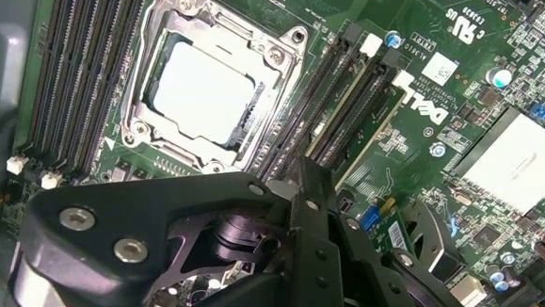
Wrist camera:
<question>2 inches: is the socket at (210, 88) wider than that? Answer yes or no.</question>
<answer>yes</answer>
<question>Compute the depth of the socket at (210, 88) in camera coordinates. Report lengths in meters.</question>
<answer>~0.186 meters</answer>
